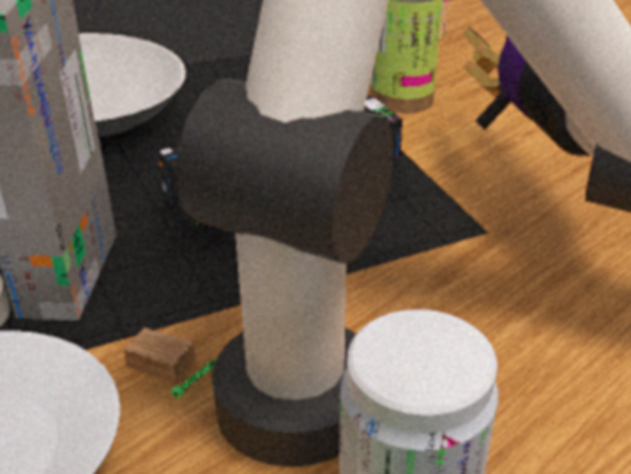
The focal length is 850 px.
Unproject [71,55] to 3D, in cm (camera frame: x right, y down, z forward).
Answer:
(-13.7, -10.3, 52.7)

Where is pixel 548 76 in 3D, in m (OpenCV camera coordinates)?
(0.118, -0.082, 0.425)

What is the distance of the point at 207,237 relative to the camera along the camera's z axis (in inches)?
24.42

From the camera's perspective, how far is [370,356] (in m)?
0.355

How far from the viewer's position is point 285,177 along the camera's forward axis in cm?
35.9

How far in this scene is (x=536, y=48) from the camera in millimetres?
414

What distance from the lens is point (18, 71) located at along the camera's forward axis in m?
0.455

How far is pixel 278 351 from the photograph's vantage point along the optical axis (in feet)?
1.398

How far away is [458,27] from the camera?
0.942 m

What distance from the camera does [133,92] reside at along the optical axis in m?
0.788

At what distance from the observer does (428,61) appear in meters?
0.753
